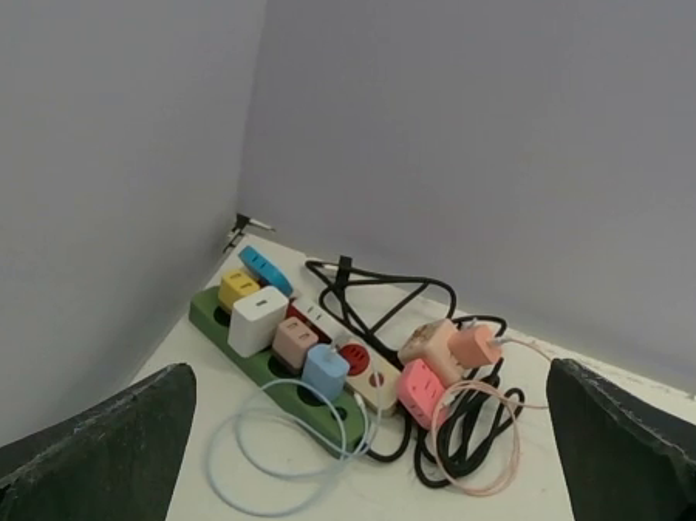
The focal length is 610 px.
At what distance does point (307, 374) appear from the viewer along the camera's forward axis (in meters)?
0.61

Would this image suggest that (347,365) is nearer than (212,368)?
Yes

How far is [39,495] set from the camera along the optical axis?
87 mm

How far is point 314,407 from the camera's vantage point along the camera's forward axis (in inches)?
23.95

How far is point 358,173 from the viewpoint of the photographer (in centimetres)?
79.3

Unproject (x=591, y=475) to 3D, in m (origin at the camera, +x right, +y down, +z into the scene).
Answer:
(0.048, 0.042, 0.113)

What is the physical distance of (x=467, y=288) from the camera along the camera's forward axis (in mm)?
844

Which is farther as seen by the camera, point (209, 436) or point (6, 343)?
point (209, 436)

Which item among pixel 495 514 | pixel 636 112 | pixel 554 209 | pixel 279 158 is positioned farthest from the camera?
pixel 279 158

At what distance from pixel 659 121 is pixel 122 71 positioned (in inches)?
21.38

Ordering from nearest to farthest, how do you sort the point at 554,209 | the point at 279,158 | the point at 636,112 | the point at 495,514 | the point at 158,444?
the point at 158,444, the point at 495,514, the point at 636,112, the point at 554,209, the point at 279,158

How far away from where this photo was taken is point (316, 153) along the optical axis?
31.29 inches

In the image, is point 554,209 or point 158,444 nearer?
point 158,444

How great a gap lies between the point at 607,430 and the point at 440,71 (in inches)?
24.99

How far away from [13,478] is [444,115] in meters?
0.68

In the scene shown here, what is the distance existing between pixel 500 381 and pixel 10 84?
0.55m

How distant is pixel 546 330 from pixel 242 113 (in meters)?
0.51

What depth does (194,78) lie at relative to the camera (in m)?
0.60

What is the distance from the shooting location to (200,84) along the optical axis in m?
0.61

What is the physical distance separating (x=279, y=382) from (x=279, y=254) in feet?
0.80

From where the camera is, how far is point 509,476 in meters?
0.62

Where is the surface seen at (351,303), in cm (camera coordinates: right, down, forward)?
(0.6, 5.6, 78.4)

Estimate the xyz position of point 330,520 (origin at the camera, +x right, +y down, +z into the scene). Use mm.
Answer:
(-16, 238, 550)
